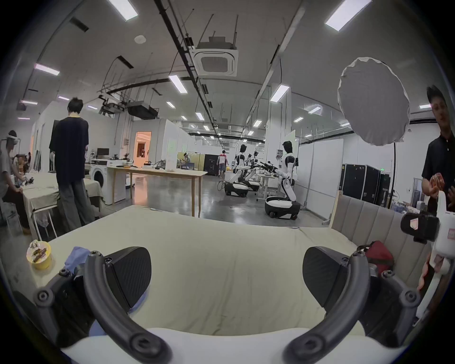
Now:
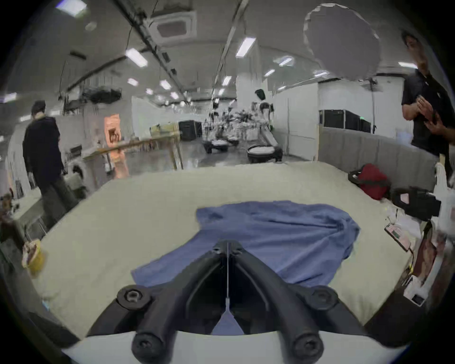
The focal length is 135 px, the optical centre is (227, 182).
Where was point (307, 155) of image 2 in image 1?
[323, 212]
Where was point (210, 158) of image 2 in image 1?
[228, 200]
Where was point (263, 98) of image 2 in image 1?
[289, 151]
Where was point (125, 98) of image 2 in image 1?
[161, 119]
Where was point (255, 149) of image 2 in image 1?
[273, 201]
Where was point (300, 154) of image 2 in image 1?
[317, 211]
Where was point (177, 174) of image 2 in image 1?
[195, 223]
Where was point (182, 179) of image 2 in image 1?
[198, 231]
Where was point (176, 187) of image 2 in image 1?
[191, 239]
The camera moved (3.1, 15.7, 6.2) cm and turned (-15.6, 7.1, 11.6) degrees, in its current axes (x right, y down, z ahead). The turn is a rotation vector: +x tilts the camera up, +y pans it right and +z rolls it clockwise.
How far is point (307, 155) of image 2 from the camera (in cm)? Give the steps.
Same point in image 1: (323, 212)
Lens distortion: too large to triangulate
Depth ≈ 265.7 cm
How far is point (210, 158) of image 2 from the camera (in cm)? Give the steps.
Same point in image 1: (228, 200)
Lens distortion: small
Without the rotation = (228, 200) rotated by (15.6, -7.1, -11.6) degrees = (211, 164)
Disparity in y = 164 - 158 = 6 px, too small to triangulate
Depth ≈ 349.6 cm
